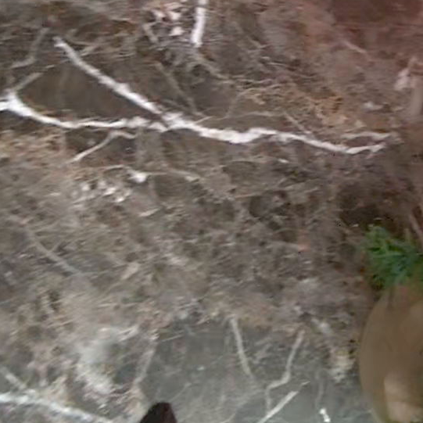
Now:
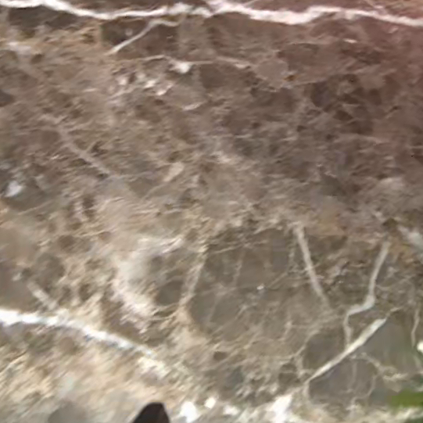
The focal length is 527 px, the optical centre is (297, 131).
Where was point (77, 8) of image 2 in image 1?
[42, 115]
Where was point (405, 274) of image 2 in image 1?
[314, 356]
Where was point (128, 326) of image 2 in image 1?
[90, 402]
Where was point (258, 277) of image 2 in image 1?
[199, 359]
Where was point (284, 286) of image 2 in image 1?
[221, 367]
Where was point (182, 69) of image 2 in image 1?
[139, 179]
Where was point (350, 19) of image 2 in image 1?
[284, 141]
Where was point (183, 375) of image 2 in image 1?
out of view
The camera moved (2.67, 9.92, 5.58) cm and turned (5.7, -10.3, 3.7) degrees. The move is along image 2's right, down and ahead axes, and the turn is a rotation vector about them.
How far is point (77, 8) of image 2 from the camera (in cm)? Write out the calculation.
Match in image 1: (42, 115)
Lens distortion: small, but non-square pixels can throw off triangulation
Depth by eye ≈ 30.1 cm
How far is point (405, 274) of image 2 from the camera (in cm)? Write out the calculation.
Match in image 1: (314, 356)
Lens distortion: small, but non-square pixels can throw off triangulation
Depth by eye ≈ 25.9 cm
